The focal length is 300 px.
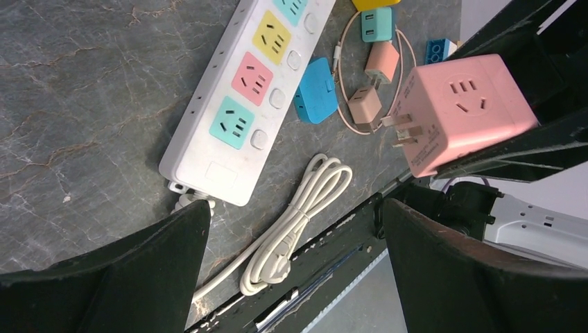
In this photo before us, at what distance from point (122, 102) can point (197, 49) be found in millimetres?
74

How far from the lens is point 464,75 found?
0.188 meters

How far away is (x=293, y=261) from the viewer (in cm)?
37.7

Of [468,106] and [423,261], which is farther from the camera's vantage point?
[468,106]

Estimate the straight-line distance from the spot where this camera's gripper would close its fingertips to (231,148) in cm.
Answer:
11.9

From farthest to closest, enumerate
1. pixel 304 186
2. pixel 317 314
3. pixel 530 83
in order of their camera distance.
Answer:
pixel 317 314
pixel 304 186
pixel 530 83

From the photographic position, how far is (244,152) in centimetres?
25.9

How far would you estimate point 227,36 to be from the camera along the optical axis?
24.9 cm

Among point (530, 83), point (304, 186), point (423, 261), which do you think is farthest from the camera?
point (304, 186)

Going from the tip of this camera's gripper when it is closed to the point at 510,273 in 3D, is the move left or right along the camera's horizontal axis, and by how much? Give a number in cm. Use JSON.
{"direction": "right", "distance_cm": 4.5}

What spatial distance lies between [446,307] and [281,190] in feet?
0.866

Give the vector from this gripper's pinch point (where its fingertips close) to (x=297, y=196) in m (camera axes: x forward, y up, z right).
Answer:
(0.193, -0.015, 0.000)

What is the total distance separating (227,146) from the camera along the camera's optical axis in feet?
0.809

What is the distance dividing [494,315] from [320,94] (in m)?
0.295

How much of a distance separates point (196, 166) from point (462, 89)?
192mm

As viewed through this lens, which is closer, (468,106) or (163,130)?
(468,106)

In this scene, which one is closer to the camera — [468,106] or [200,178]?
[468,106]

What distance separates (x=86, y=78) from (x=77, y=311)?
0.189m

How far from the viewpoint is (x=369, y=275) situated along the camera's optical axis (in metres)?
0.522

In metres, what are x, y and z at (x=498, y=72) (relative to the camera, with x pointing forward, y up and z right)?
(0.189, 0.061, 0.127)

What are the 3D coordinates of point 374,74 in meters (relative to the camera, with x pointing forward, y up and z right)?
(0.410, 0.127, 0.104)

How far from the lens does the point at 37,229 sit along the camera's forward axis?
0.631ft

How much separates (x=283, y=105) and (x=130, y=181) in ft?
0.470

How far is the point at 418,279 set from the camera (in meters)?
0.105

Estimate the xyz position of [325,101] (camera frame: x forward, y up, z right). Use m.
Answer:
(0.343, 0.075, 0.030)

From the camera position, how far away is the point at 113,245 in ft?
0.298

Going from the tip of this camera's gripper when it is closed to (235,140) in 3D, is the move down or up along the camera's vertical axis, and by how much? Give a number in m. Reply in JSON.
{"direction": "up", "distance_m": 0.041}
